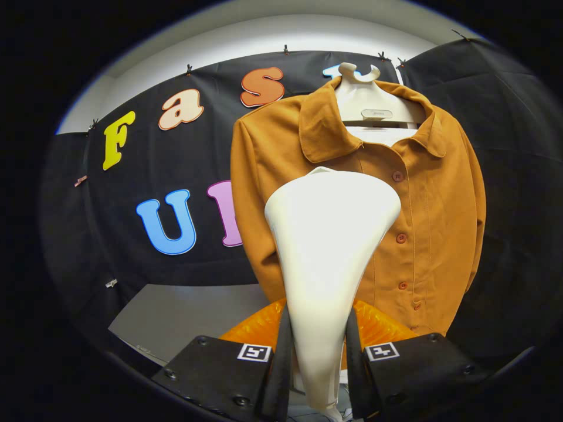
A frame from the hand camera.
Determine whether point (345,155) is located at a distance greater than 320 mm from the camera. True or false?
False.

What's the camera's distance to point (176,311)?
371 mm.

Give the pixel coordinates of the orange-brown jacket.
(433,223)

